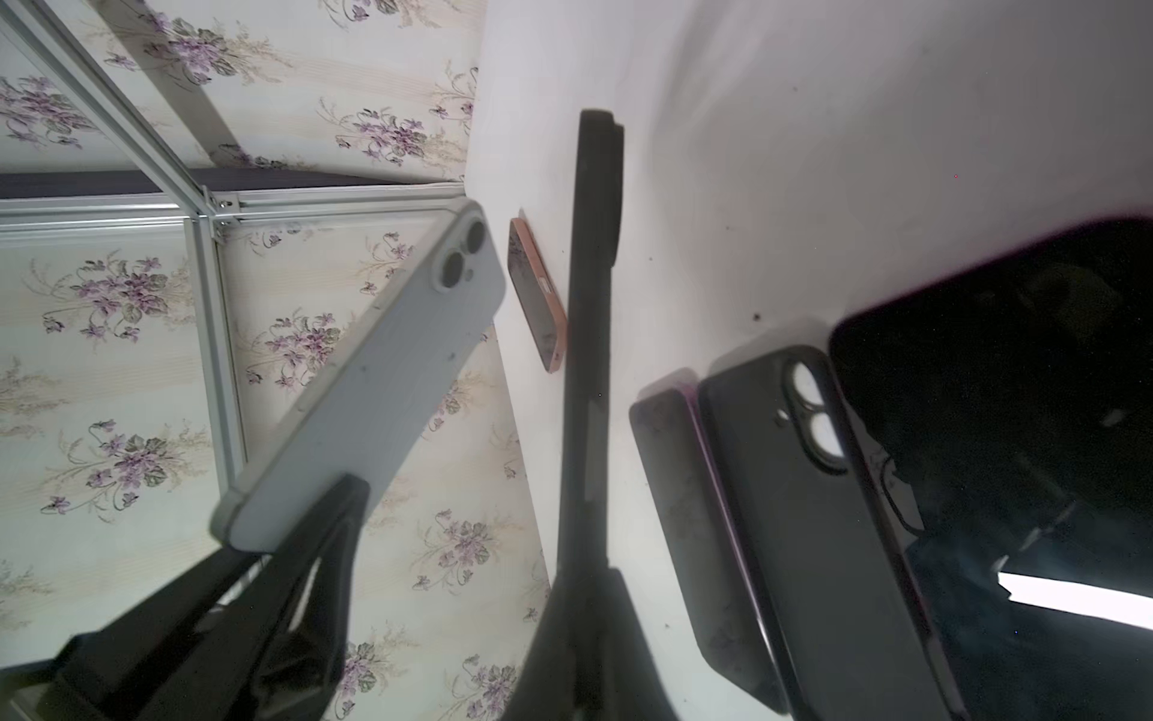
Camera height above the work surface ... 131 mm
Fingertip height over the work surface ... 104 mm
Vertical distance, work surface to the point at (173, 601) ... 215 mm
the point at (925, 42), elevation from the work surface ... 0 mm
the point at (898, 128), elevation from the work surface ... 0 mm
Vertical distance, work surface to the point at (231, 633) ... 198 mm
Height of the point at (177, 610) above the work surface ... 213 mm
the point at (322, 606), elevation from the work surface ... 181 mm
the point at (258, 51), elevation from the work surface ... 234 mm
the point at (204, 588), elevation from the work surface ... 206 mm
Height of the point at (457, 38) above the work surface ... 20 mm
